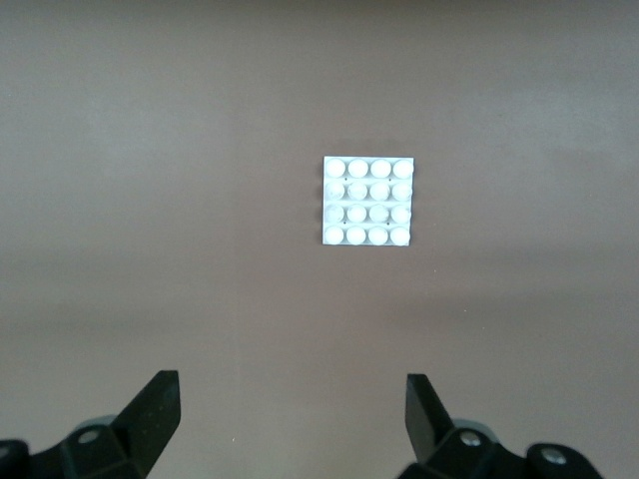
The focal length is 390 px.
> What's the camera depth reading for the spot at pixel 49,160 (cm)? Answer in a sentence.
Along the camera's viewing axis, the spot at pixel 49,160 is 56.0 cm out.
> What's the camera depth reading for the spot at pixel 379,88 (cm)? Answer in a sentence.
Along the camera's viewing axis, the spot at pixel 379,88 is 53.4 cm out.
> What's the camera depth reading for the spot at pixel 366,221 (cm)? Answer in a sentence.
Along the camera's viewing axis, the spot at pixel 366,221 is 56.8 cm out.
